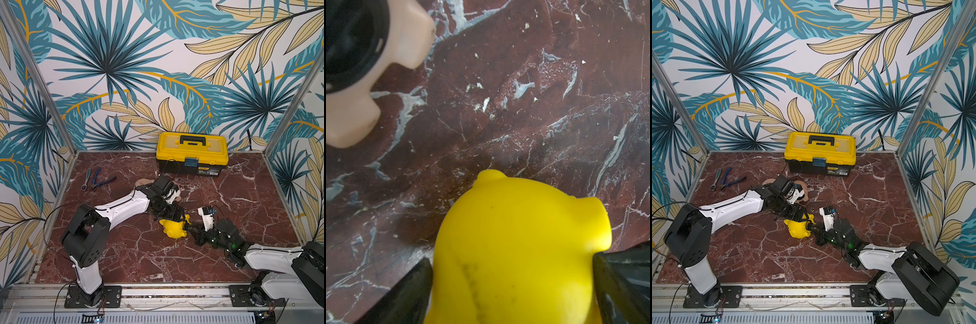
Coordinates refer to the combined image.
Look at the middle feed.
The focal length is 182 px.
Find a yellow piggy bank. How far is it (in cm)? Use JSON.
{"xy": [513, 252], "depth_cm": 8.1}
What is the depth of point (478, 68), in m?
0.148
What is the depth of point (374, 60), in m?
0.084
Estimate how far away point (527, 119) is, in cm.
17.5
